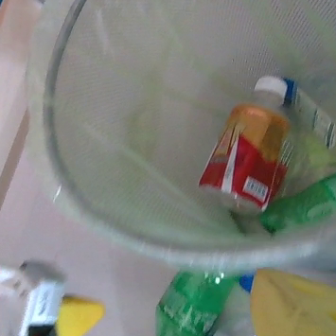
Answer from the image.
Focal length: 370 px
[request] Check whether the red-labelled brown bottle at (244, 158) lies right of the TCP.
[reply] yes
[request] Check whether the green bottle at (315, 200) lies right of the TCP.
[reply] yes
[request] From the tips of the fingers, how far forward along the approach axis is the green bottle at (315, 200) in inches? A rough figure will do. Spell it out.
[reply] nine inches
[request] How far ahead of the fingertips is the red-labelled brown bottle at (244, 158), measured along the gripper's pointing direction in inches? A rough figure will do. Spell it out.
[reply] ten inches
